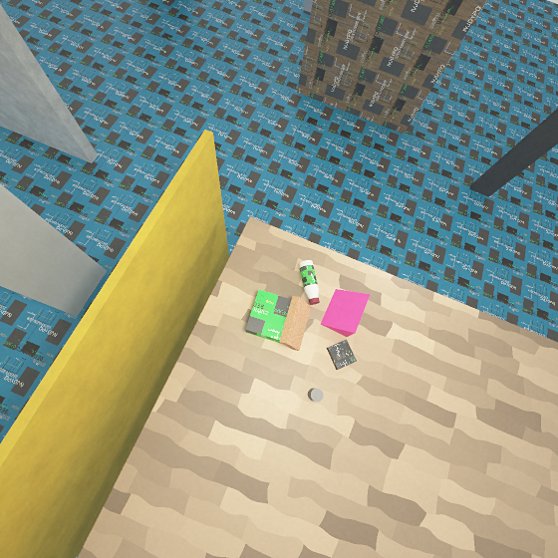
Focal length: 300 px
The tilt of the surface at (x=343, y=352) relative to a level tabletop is 4°.
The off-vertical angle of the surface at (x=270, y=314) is 90°.
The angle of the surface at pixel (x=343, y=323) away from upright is 48°.
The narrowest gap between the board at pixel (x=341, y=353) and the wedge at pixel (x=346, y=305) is 1 centimeter.
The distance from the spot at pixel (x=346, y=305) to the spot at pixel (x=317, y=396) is 26 centimeters.
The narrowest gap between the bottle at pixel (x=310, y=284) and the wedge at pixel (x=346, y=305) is 3 centimeters.
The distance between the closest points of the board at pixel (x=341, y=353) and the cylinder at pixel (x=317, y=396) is 8 centimeters.
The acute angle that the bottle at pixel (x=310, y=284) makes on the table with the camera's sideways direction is 80°.
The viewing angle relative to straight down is 20°.
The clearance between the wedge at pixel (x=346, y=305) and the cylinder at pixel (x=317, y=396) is 17 centimeters.
